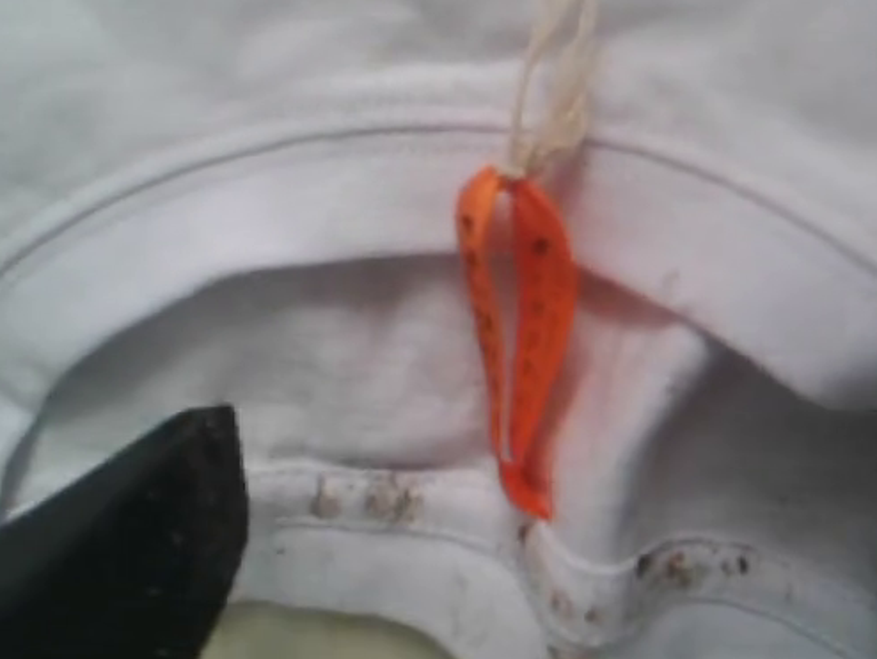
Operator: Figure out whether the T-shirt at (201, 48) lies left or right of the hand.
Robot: left
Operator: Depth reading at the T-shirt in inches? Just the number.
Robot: 4.8
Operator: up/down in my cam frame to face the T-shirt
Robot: up
